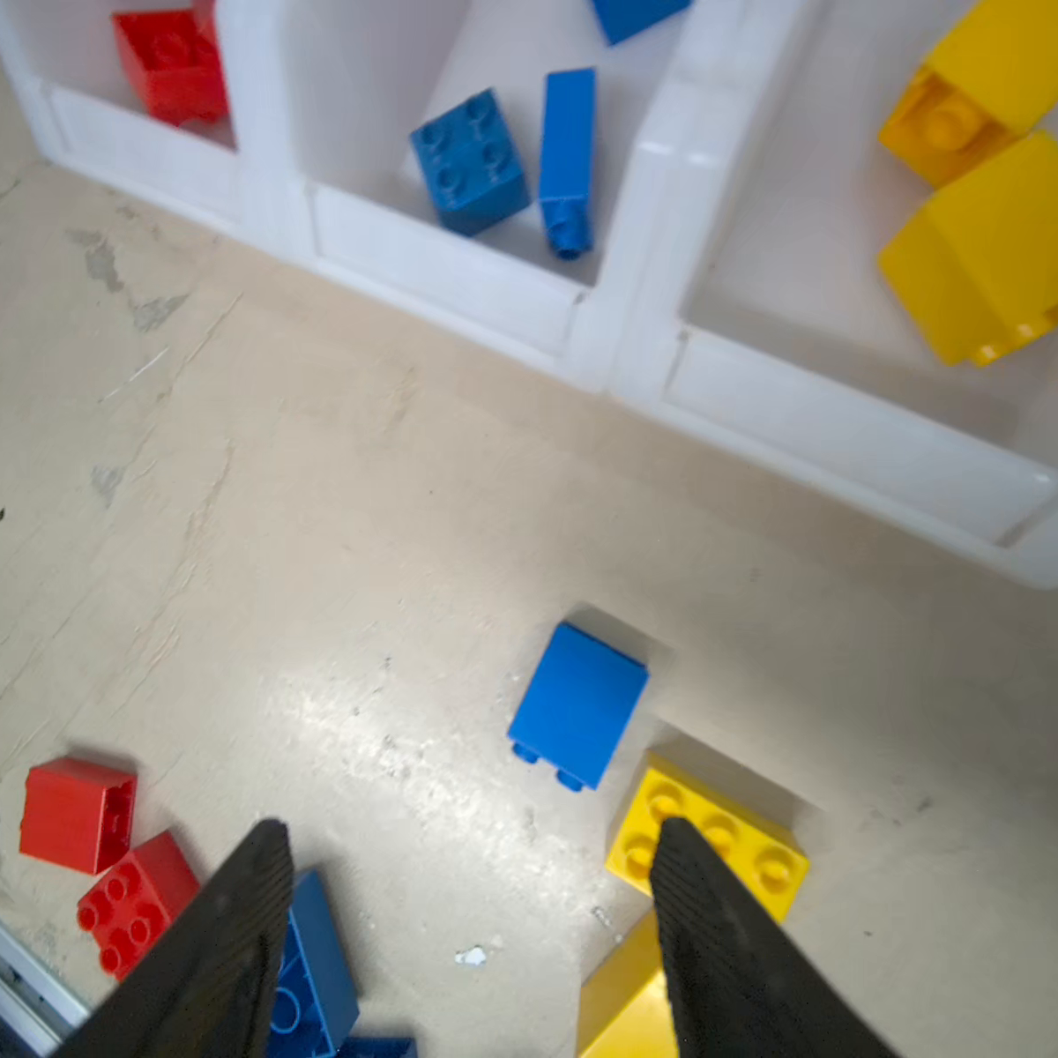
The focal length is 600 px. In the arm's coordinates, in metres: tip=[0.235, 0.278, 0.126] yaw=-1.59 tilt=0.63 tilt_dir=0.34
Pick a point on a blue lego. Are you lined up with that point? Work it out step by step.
Blue lego: pixel (584, 689)
Going straight down, the gripper lands at: (545, 727)
Error right in the image ≈ 0.013 m
Error up in the image ≈ 0.011 m
Image right, in the arm's axes = (cos(yaw), sin(yaw)) = (cos(-1.59), sin(-1.59)) = (-0.019, -1.000)
Image up, in the arm's axes = (-sin(yaw), cos(yaw)) = (1.000, -0.019)
Move = error right · image right + error up · image up = 0.013 · (-0.019, -1.000) + 0.011 · (1.000, -0.019) = (0.011, -0.013) m
Goal = tip + move = (0.235, 0.278) + (0.011, -0.013) = (0.246, 0.265) m
Length of the move = √(0.011² + (-0.013)²) = 0.017 m
Lined up (within 0.02 m)? 0.017 < 0.02, so yes
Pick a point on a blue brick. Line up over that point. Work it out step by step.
Blue brick: pixel (567, 130)
Going straight down, the gripper lands at: (545, 727)
Error right in the image ≈ 0.014 m
Error up in the image ≈ 0.171 m
Image right, in the arm's axes = (cos(yaw), sin(yaw)) = (cos(-1.59), sin(-1.59)) = (-0.019, -1.000)
Image up, in the arm's axes = (-sin(yaw), cos(yaw)) = (1.000, -0.019)
Move = error right · image right + error up · image up = 0.014 · (-0.019, -1.000) + 0.171 · (1.000, -0.019) = (0.171, -0.017) m
Goal = tip + move = (0.235, 0.278) + (0.171, -0.017) = (0.406, 0.261) m
Length of the move = √(0.171² + (-0.017)²) = 0.172 m
Lined up already (within 0.02 m)? 0.172 ≥ 0.02, so no
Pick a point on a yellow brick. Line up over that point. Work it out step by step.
Yellow brick: pixel (756, 846)
Going straight down, the gripper lands at: (545, 727)
Error right in the image ≈ 0.061 m
Error up in the image ≈ -0.028 m
Image right, in the arm's axes = (cos(yaw), sin(yaw)) = (cos(-1.59), sin(-1.59)) = (-0.019, -1.000)
Image up, in the arm's axes = (-sin(yaw), cos(yaw)) = (1.000, -0.019)
Move = error right · image right + error up · image up = 0.061 · (-0.019, -1.000) + (-0.028) · (1.000, -0.019) = (-0.029, -0.060) m
Goal = tip + move = (0.235, 0.278) + (-0.029, -0.060) = (0.206, 0.218) m
Length of the move = √((-0.029)² + (-0.060)²) = 0.067 m
Lined up already (within 0.02 m)? 0.067 ≥ 0.02, so no
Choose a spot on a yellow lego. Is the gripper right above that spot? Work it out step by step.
Yellow lego: pixel (1014, 248)
Going straight down, the gripper lands at: (545, 727)
Error right in the image ≈ 0.125 m
Error up in the image ≈ 0.119 m
Image right, in the arm's axes = (cos(yaw), sin(yaw)) = (cos(-1.59), sin(-1.59)) = (-0.019, -1.000)
Image up, in the arm's axes = (-sin(yaw), cos(yaw)) = (1.000, -0.019)
Move = error right · image right + error up · image up = 0.125 · (-0.019, -1.000) + 0.119 · (1.000, -0.019) = (0.117, -0.127) m
Goal = tip + move = (0.235, 0.278) + (0.117, -0.127) = (0.352, 0.151) m
Length of the move = √(0.117² + (-0.127)²) = 0.173 m
Lined up (within 0.02 m)? 0.173 ≥ 0.02, so no
